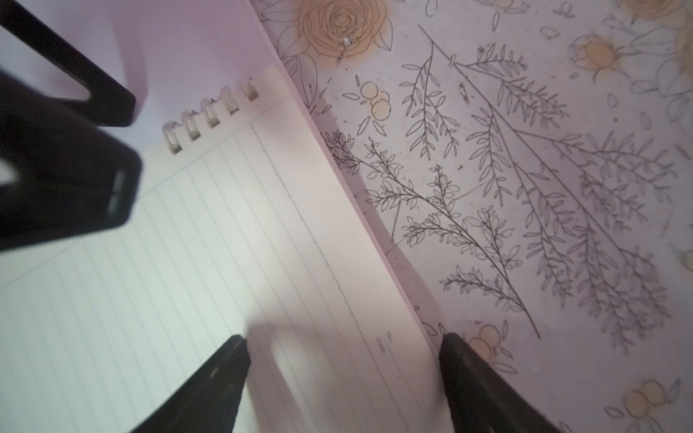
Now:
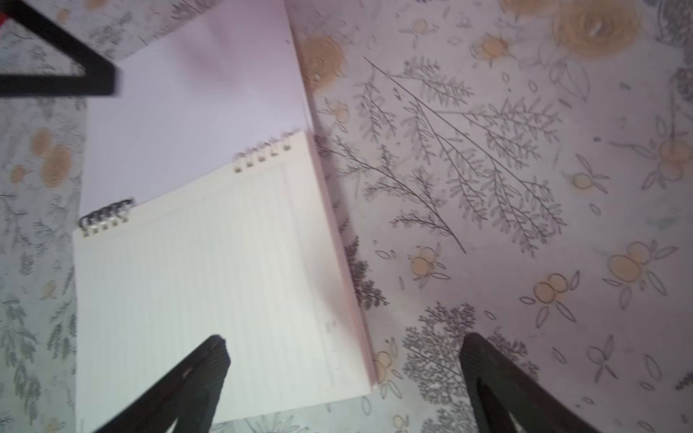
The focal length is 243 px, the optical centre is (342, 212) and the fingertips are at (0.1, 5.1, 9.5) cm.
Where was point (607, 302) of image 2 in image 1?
out of view
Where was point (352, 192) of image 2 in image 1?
[387, 228]
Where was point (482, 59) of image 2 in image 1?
[584, 68]
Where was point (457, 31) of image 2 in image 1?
[553, 19]
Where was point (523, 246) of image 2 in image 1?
[615, 338]
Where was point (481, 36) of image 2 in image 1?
[585, 34]
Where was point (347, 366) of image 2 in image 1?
out of view
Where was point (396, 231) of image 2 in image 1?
[448, 297]
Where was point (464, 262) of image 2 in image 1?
[538, 351]
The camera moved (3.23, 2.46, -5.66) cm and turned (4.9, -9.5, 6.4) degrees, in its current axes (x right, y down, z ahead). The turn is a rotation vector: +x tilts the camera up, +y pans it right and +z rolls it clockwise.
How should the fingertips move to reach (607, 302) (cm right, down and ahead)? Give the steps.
In image 1: out of view, so can't triangulate
Depth by eye ~ 11.9 cm
Right of the camera ~ 13.1 cm
Down from the camera ~ 4.2 cm
From the fingertips = (right, down, depth) - fingertips = (13.1, 4.2, 11.9) - (0.1, 5.1, 9.5) = (13.0, -0.9, 2.4) cm
If I closed now, would that point be between the fingertips? no
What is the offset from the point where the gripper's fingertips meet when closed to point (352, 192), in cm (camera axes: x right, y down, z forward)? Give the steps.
In image 1: (387, 228)
Lens distortion: small
Without the rotation = (387, 228) rotated by (-4.9, 9.5, -6.4) degrees = (434, 243)
Disparity in x = 434 - 352 = 82 px
Pixels from centre = 434 - 342 = 92 px
Depth = (focal length * move right - pixels from centre * move ahead) / disparity = (243 * 3.23 - 92 * (-5.66)) / 82 = (784.89 - (-520.72)) / 82 = 1305.61 / 82 = 15.9 cm
Right of the camera = (x - centre x) * depth / focal length = (352 - 342) * 15.9 / 243 = 0.7 cm
Down from the camera = (y - centre y) * depth / focal length = (192 - 212) * 15.9 / 243 = -1.3 cm
From the fingertips = (right, down, depth) - fingertips = (0.7, -1.3, 15.9) - (0.1, 5.1, 9.5) = (0.6, -6.4, 6.4) cm
If I closed now, would that point be between the fingertips? no
